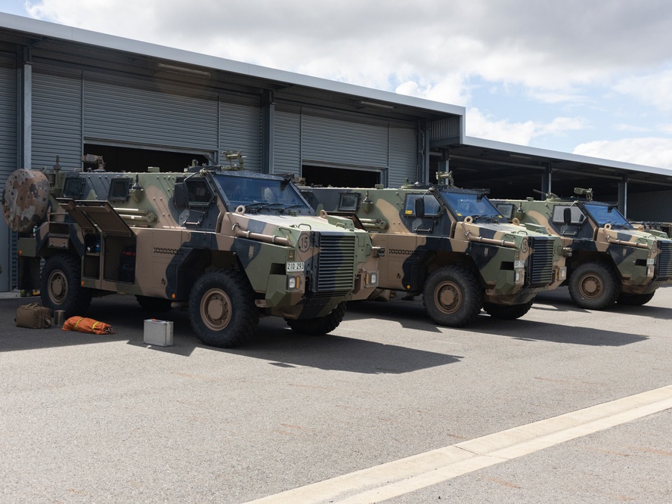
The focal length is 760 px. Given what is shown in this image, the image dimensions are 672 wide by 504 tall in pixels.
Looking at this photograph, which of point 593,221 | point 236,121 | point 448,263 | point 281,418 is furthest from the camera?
point 236,121

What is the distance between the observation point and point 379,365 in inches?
336

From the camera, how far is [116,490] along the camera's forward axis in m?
4.34

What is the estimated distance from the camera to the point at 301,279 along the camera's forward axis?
8.95 metres

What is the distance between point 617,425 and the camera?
6.21 meters

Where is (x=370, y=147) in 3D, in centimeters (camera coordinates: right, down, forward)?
(100, -301, 2209)

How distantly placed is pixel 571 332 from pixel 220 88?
1062cm

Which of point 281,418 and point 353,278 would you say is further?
point 353,278

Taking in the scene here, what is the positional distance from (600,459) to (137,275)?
279 inches

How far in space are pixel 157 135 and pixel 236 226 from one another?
8747 millimetres

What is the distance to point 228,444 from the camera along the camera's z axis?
17.4 ft

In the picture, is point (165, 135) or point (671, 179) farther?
point (671, 179)

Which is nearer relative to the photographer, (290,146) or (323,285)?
(323,285)

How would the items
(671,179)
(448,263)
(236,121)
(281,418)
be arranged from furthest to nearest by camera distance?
(671,179) > (236,121) > (448,263) > (281,418)

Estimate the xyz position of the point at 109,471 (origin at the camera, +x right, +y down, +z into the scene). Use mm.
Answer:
(-1380, 1338, 4673)

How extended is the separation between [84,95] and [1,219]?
312 centimetres

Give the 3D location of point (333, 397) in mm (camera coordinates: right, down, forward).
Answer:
(-20, 1304, 6871)

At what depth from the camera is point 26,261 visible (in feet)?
41.4

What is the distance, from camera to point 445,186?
43.3 feet

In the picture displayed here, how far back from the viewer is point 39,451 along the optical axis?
5.02 metres

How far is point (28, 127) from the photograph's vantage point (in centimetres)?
1504

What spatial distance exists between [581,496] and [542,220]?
12389 mm

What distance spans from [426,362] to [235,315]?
2.33 meters
